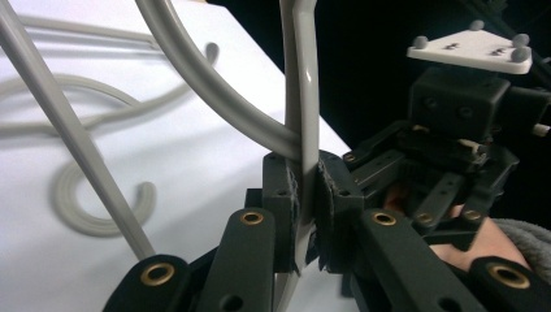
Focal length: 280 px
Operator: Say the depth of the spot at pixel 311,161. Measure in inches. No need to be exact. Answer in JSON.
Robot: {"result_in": 4}
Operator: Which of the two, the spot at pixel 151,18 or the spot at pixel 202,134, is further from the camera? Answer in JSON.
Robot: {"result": "spot at pixel 202,134"}
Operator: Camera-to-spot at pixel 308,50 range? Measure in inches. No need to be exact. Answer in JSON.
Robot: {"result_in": 3}
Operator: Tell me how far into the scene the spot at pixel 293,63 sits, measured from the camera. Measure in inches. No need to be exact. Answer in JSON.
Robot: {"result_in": 4}
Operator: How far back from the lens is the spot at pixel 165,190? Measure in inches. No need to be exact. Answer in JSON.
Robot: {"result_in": 9}
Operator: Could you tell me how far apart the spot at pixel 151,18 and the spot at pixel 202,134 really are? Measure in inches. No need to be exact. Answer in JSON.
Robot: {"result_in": 9}
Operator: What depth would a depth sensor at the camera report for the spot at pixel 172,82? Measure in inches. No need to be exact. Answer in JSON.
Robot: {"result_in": 13}
